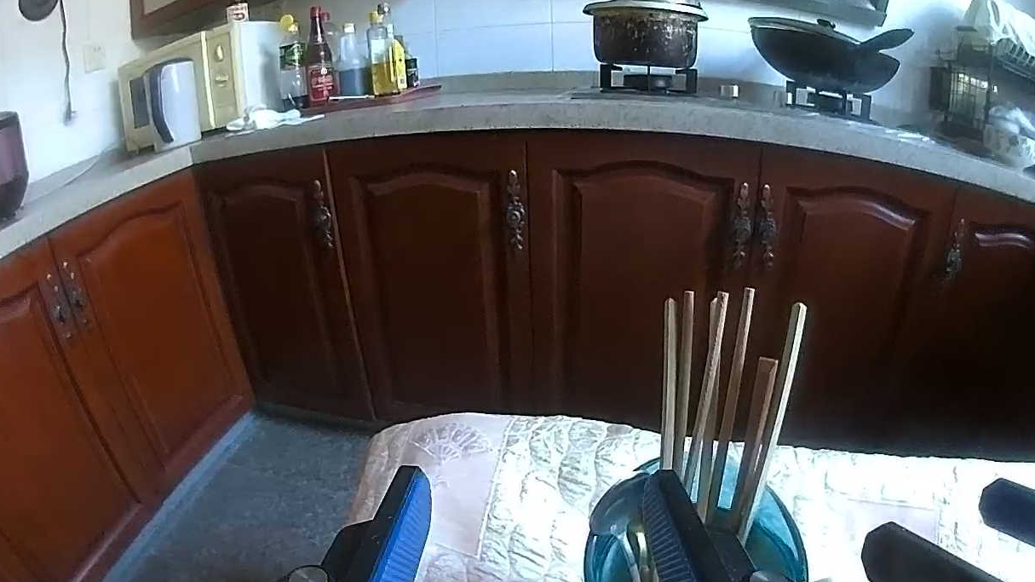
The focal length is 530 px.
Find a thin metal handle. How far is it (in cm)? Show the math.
Location: (515, 214)
Edge pixels: (514, 170), (514, 251)
Size in the image = 251 - 170 = 81 px
Real size ≈ 14.9 cm
Depth = focal length · real size / size in the image = 530 · 14.9 / 81 = 97.5 cm
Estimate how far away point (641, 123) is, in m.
0.777
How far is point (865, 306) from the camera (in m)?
0.854
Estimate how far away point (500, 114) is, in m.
0.814
